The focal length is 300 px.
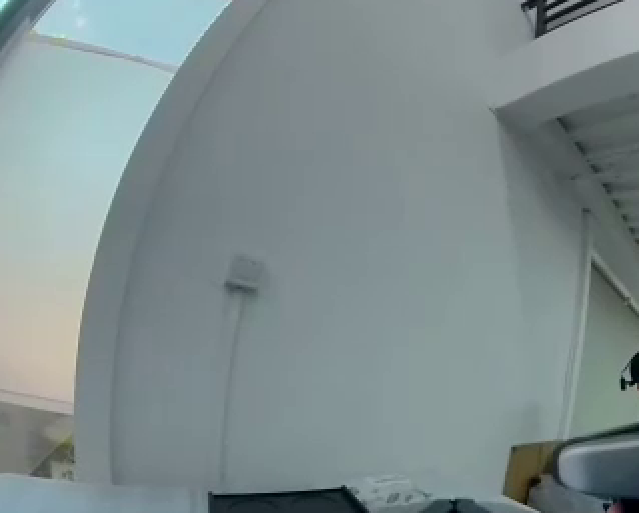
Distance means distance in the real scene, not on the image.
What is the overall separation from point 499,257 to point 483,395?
657 millimetres

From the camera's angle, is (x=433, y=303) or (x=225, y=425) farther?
(x=433, y=303)

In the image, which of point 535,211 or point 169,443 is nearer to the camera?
point 169,443

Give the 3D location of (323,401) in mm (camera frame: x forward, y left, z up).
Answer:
(862, 10, -425)

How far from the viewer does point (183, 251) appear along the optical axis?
0.84 meters

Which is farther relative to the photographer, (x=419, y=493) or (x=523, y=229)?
(x=523, y=229)

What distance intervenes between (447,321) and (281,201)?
0.72 meters

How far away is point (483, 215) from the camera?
1245 millimetres

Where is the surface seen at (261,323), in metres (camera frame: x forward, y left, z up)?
(0.861, 0.163, -0.176)

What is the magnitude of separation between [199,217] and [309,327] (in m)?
0.42

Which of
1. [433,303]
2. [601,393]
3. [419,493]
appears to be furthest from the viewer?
[601,393]

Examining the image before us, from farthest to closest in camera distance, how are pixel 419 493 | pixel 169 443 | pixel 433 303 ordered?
pixel 433 303
pixel 169 443
pixel 419 493

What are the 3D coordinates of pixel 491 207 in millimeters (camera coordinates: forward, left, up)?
(1276, -754, 268)

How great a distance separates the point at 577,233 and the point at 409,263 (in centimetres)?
150.3

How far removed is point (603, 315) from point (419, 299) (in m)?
2.47

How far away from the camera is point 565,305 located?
1428 millimetres

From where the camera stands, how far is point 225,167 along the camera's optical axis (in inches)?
36.10

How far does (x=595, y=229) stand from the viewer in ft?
5.87

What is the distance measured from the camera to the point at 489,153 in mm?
1340

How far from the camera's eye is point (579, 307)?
147.6 centimetres

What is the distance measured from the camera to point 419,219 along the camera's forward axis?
111.3 cm

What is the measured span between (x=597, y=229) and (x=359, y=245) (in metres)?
2.17

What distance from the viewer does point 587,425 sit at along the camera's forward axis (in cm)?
163.1
